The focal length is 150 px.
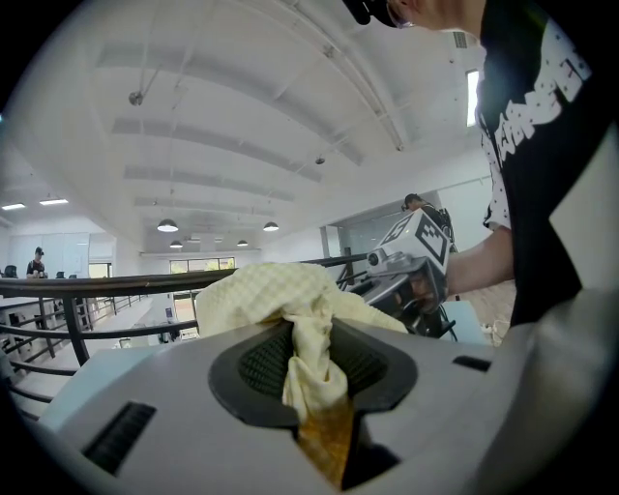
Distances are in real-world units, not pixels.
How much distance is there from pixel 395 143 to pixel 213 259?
7489mm

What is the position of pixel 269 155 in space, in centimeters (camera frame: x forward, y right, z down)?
(334.4, -101.7, -239.6)

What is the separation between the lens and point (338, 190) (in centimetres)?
444.3

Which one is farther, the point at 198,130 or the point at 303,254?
the point at 303,254

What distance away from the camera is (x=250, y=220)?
242.24 inches

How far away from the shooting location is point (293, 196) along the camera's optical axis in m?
5.73

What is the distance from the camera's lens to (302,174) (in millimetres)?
4175

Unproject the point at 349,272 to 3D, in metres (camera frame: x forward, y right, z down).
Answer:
(4.223, 1.227, 0.749)

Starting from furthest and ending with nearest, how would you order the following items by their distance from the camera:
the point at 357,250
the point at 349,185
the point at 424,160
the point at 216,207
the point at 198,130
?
the point at 357,250
the point at 216,207
the point at 349,185
the point at 424,160
the point at 198,130

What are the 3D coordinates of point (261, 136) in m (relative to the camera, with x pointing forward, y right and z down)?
(2.691, -1.040, -2.456)

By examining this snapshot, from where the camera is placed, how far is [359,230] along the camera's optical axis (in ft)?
18.75

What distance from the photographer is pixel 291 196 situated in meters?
5.66

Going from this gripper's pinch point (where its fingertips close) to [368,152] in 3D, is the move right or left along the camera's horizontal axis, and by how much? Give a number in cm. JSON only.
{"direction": "right", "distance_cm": 163.1}

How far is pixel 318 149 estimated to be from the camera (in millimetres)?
3307

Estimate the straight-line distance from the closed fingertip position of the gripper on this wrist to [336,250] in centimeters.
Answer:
559.9

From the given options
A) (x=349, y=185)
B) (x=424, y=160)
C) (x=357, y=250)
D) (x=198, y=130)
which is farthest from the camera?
(x=357, y=250)

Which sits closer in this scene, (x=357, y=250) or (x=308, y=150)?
(x=308, y=150)

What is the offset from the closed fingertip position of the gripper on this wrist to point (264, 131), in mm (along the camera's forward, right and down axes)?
(2456, -950, -2528)

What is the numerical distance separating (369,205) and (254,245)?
5.09 m

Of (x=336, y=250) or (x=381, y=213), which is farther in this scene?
(x=336, y=250)

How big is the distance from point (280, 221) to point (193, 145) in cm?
469.4

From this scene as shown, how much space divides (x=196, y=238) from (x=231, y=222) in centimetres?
159.8

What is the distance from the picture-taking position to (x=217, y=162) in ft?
10.19

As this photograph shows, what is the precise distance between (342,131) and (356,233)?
12.815ft

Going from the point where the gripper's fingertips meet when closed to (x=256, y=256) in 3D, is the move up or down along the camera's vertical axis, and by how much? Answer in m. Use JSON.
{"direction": "down", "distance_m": 0.374}

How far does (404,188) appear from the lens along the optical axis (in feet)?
10.09

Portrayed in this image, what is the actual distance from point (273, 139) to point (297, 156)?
0.86 m
